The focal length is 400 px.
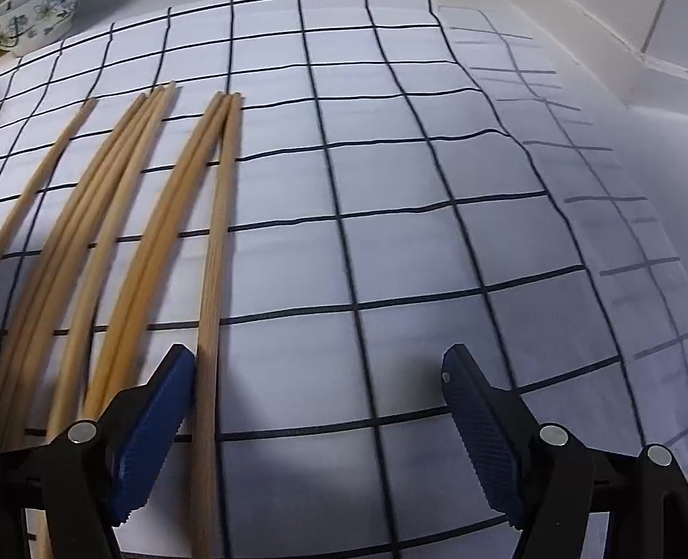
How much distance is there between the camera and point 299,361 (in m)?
0.123

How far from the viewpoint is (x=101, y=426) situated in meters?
0.072

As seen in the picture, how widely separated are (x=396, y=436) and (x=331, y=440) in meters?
0.019

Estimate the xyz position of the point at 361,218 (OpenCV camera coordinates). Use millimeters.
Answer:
(7, -23, 152)

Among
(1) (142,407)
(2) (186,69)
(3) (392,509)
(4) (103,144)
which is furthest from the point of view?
(2) (186,69)

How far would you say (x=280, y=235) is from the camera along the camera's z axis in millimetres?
147

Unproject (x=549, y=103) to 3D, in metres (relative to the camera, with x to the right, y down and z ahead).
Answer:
(0.129, -0.106, 0.208)

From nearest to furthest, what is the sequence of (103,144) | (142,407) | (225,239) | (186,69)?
(142,407), (225,239), (103,144), (186,69)

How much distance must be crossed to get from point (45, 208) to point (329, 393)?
15.5cm

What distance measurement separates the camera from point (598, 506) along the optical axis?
6.1cm

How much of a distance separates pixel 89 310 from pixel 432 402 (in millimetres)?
122

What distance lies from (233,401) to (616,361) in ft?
0.444

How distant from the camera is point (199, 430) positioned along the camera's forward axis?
0.353ft

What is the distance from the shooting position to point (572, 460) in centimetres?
6.5

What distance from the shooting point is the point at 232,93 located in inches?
7.58

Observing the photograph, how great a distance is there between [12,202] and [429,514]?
226 mm

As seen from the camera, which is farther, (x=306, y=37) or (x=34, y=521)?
(x=306, y=37)

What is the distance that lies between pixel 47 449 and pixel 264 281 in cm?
9.0

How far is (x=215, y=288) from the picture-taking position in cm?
13.3

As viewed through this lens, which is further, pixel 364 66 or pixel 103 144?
pixel 364 66

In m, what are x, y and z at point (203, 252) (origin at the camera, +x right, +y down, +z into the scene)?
(-0.052, -0.010, 0.142)

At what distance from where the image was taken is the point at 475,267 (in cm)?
14.3
